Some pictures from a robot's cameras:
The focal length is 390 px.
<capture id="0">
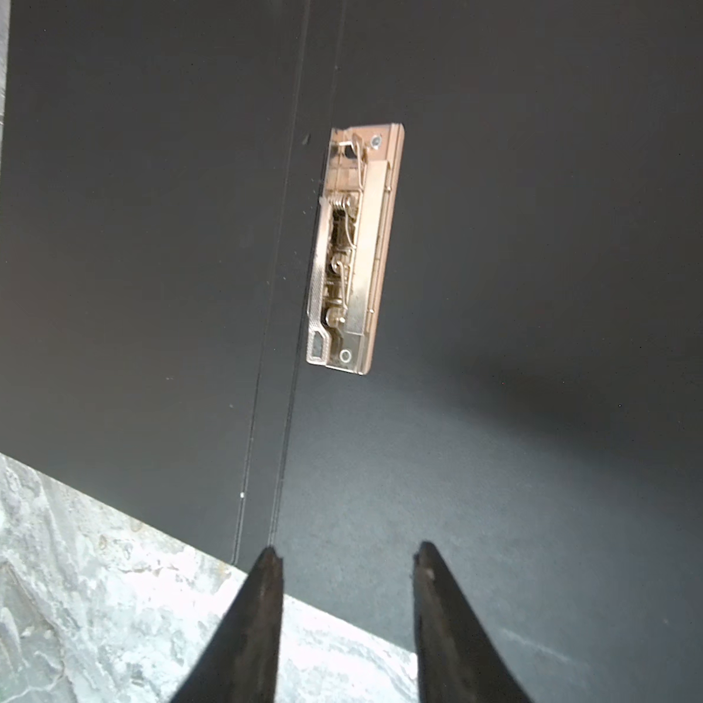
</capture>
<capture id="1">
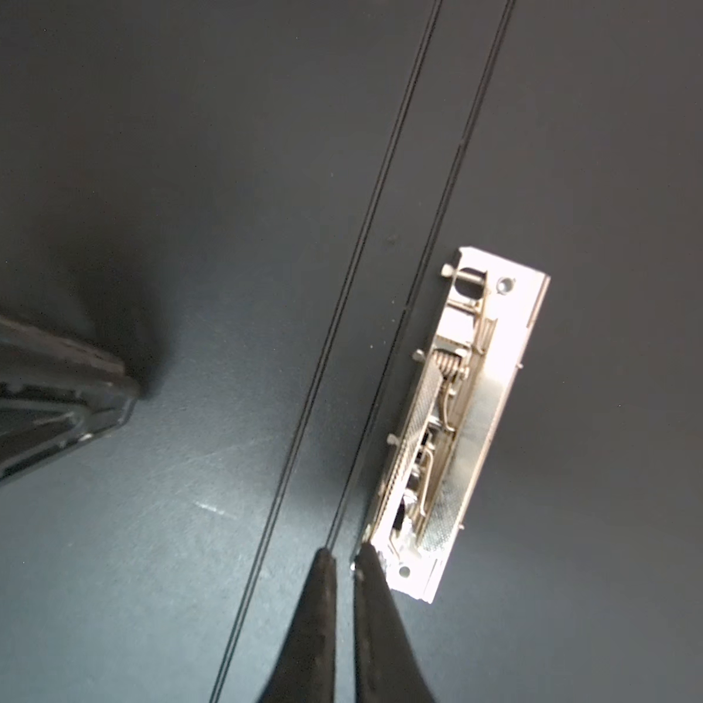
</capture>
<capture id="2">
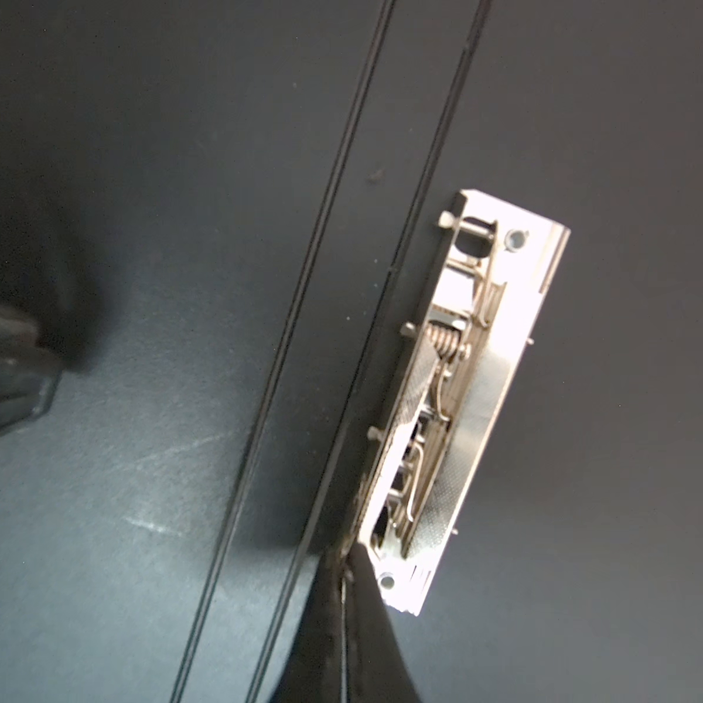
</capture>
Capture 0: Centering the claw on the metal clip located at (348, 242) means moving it 0.2 inches right and 1.9 inches up.
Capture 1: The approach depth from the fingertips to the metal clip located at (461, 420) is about 1.3 inches.
